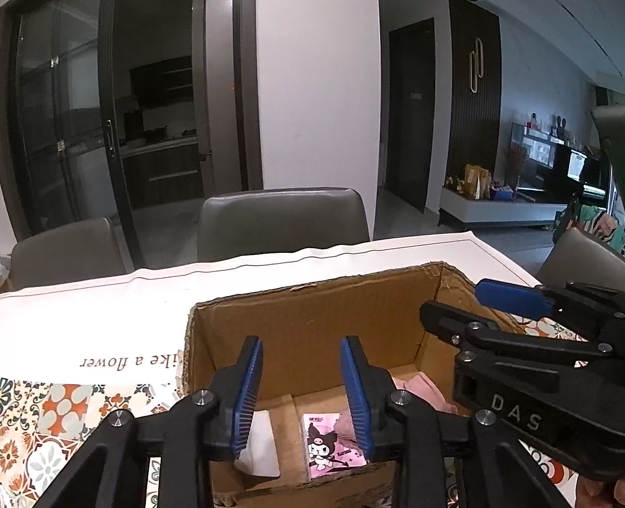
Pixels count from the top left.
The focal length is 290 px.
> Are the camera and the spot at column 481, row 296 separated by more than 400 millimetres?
No.
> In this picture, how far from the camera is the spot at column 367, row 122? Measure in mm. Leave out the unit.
1277
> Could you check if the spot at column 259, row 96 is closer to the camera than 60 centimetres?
No.
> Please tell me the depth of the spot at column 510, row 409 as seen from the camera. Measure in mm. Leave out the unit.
65
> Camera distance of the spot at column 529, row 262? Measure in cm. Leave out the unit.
189.9
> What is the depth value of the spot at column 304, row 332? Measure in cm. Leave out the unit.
24.0
